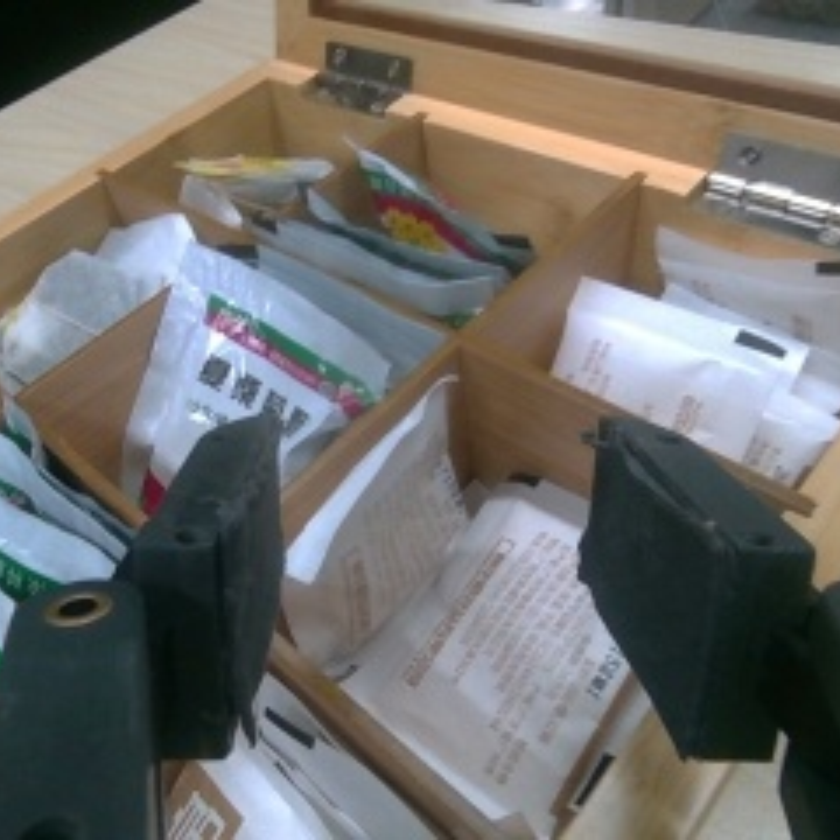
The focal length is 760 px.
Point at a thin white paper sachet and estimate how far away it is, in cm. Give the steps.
Position in the image: (488, 673)
Edges: (438, 578), (599, 712)
Size in the image = √((599 − 438)² + (712 − 578)²) = 209 px
Actual size ≈ 4.2 cm
Depth = focal length × actual size ÷ size in the image = 760 × 4.2 ÷ 209 = 15.3 cm
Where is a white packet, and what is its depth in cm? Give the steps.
Position in the image: (680, 365)
Edges: (563, 336), (767, 402)
Size in the image = √((767 − 563)² + (402 − 336)²) = 214 px
Actual size ≈ 4.6 cm
Depth = focal length × actual size ÷ size in the image = 760 × 4.6 ÷ 214 = 16.3 cm
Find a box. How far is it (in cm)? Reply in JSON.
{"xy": [582, 173], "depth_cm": 19.2}
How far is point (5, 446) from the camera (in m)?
0.151
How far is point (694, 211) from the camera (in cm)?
17.7
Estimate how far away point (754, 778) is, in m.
0.160
